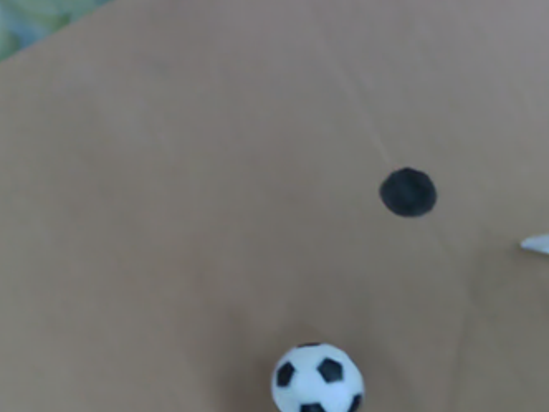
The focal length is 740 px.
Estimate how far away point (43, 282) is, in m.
0.32
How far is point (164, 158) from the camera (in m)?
0.32
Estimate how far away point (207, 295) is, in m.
0.32
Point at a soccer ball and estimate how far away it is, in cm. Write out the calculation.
Location: (316, 386)
Edges: (272, 388), (362, 388)
Span in pixels = 362 - 272 = 90 px
Actual span ≈ 3.5 cm
Depth = focal length × actual span / span in pixels = 740 × 3.5 / 90 = 28.8 cm
